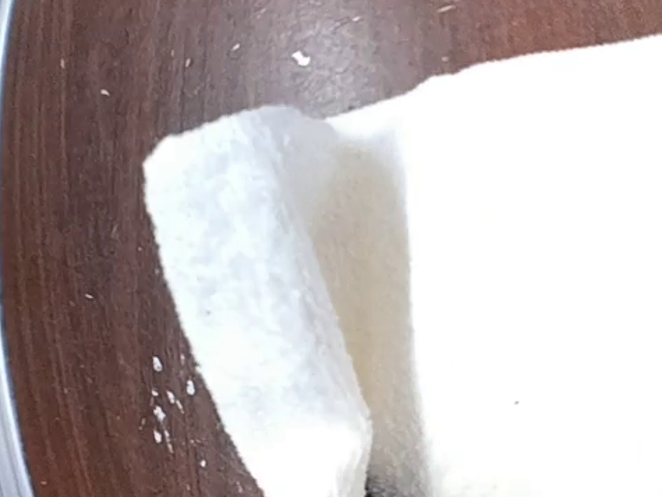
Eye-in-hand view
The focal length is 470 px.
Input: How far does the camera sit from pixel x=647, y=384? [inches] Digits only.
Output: 2.6
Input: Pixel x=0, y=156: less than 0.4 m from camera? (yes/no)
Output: Yes.
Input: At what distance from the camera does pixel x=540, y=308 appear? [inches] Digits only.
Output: 3.0
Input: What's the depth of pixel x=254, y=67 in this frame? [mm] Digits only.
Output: 105
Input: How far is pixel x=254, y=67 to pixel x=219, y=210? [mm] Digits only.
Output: 55
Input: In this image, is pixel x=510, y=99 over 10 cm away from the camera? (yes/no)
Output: No.
